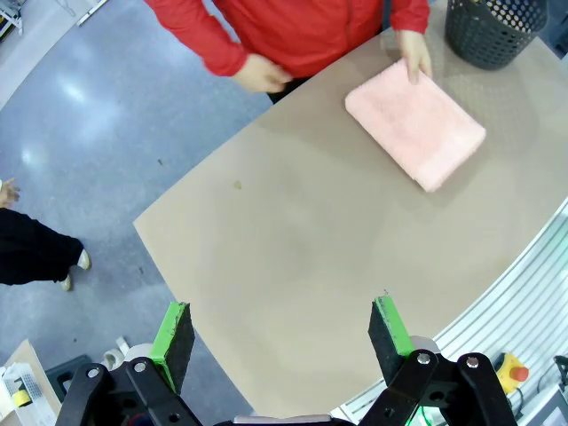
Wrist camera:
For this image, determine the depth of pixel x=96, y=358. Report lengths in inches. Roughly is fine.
65 in

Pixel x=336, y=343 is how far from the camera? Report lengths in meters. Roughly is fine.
0.60 m

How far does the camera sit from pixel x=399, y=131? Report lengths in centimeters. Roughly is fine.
59 cm

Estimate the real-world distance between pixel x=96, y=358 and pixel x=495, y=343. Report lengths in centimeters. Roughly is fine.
207 cm

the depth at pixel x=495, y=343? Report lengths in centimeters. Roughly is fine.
66 cm

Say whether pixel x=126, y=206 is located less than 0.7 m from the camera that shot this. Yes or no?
No

